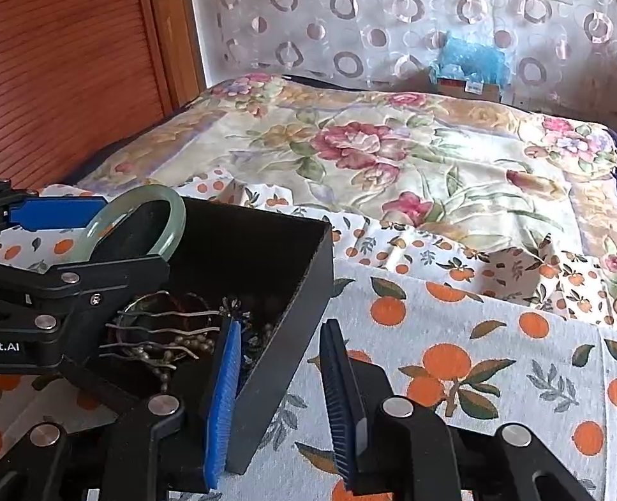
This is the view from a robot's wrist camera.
- the point at column 156, row 21 distance to camera (cm): 106
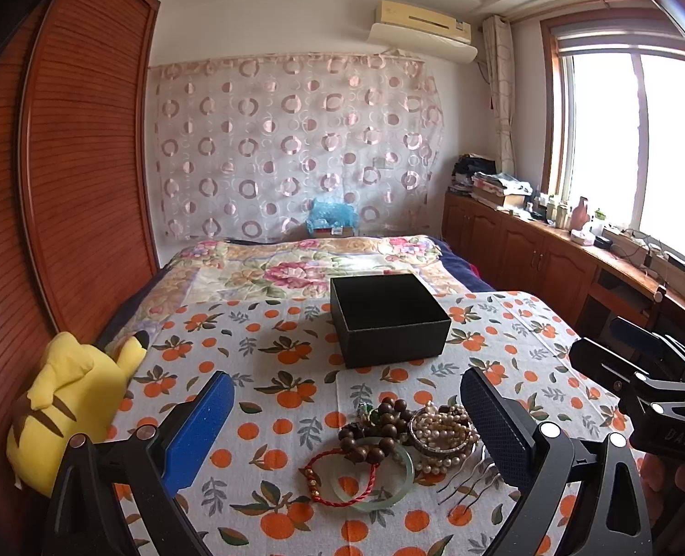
- the point at column 416, row 433 distance to camera (cm): 23
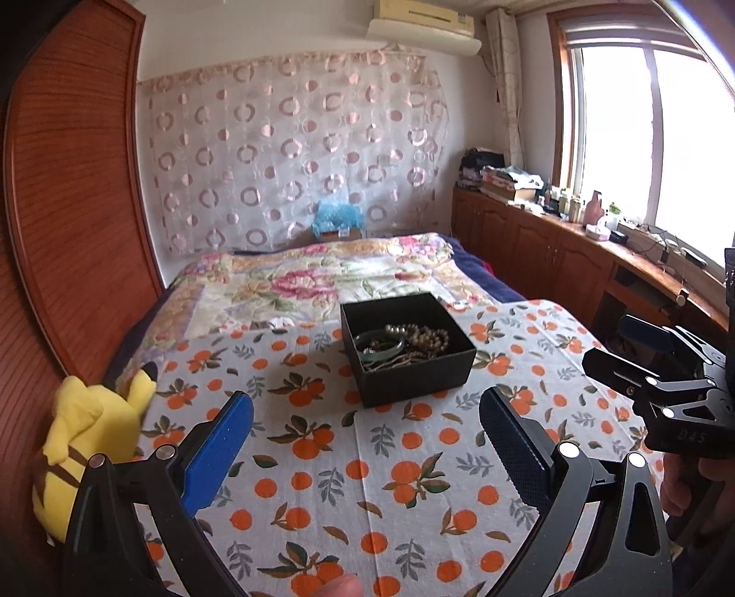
- the point at column 449, row 321 distance to camera (cm): 34
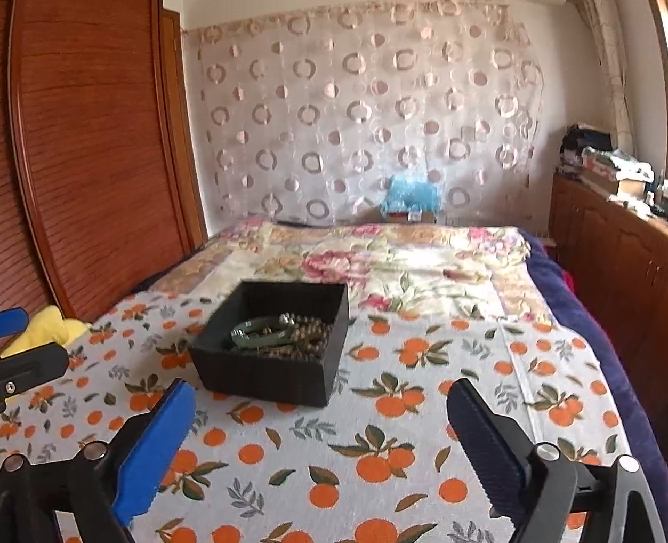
- the point at column 409, row 285 distance to camera (cm): 102
